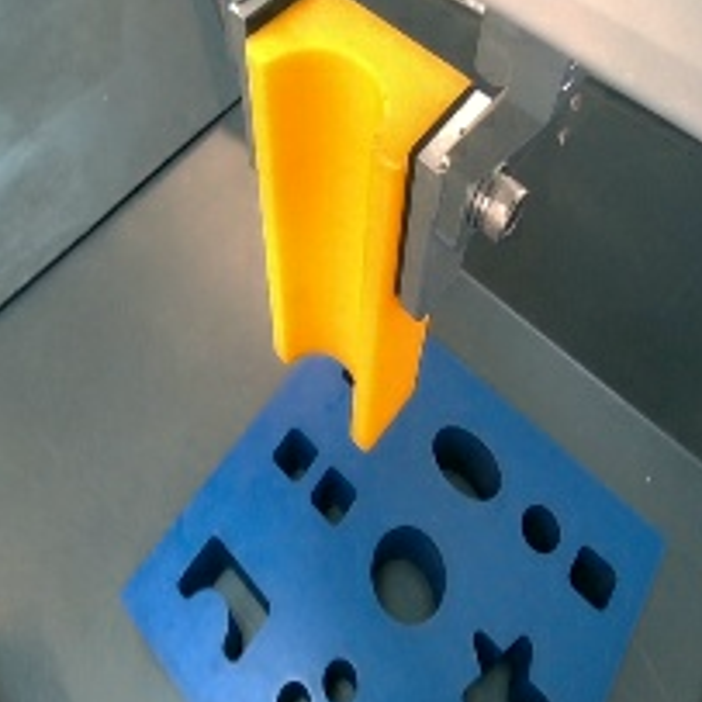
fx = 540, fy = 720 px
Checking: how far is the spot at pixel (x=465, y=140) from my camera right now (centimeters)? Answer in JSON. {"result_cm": 11.0}
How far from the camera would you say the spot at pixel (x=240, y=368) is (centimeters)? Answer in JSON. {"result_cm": 43.6}
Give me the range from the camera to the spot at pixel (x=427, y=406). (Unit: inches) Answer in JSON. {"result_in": 14.4}
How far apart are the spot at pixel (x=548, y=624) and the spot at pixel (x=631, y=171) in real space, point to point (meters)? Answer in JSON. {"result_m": 0.211}
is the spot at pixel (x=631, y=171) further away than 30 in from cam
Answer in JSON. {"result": false}
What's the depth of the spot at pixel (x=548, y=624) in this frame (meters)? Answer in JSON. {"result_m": 0.310}
